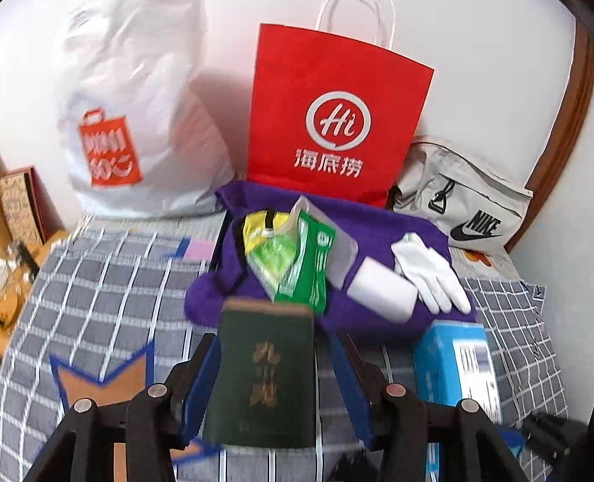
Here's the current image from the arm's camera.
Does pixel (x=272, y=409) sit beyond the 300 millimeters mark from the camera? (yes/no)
no
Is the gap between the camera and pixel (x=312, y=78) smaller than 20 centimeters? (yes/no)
no
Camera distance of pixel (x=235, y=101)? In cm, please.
about 39.1 centimeters
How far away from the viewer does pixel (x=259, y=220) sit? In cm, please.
about 33.0 centimeters
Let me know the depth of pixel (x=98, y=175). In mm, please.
about 251 millimeters
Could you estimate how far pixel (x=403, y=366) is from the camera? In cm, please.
about 25.6 centimeters
